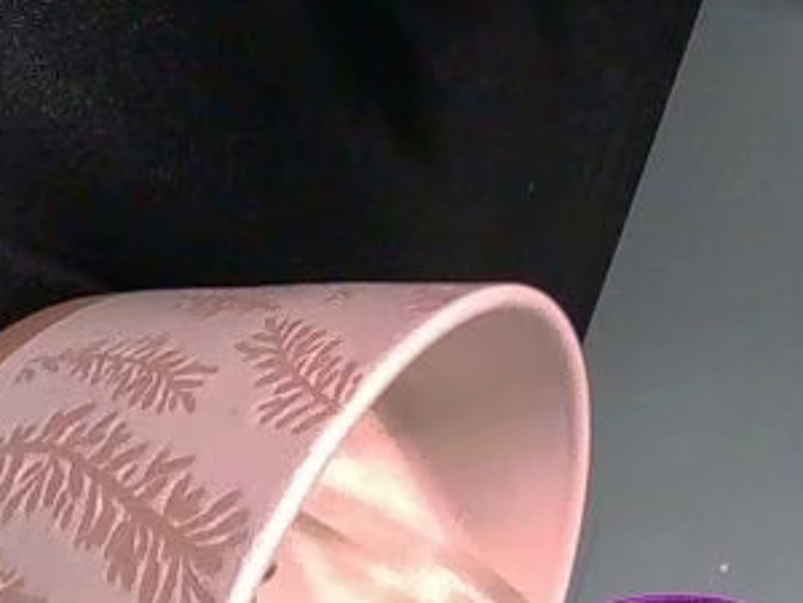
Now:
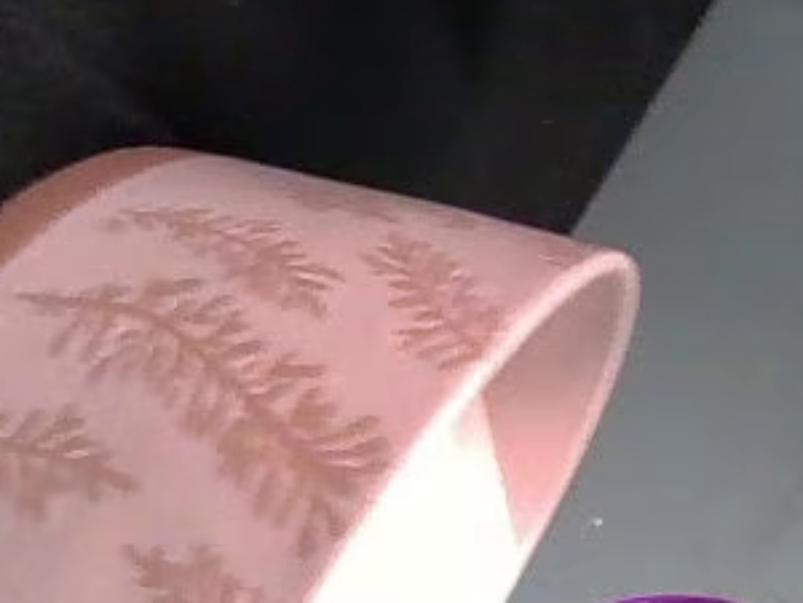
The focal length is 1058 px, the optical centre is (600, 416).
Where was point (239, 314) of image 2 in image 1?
[122, 427]
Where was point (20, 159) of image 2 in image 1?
out of view
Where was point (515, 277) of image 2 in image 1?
[380, 330]
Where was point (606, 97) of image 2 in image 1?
[588, 150]
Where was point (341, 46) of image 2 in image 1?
[260, 165]
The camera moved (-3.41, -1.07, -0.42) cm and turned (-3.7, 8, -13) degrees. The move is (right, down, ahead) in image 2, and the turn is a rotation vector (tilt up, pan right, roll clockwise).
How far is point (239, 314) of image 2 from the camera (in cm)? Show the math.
In image 1: (122, 427)
Lens distortion: small
With the camera's turn undone = (122, 427) rotated by (3.7, -8, 13) degrees = (-52, 223)
Disparity in x = -52 - 239 = -291 px
Pixels from centre = -52 - 600 = -652 px
Depth = (focal length * move right - pixels from centre * move ahead) / disparity = (1058 * (-3.41) - (-652) * (-0.42)) / (-291) = (-3607.78 - 273.84) / (-291) = -3881.62 / (-291) = 13.3 cm
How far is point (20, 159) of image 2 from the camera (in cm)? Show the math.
In image 1: out of view, so can't triangulate
Depth by eye ≈ 15.1 cm
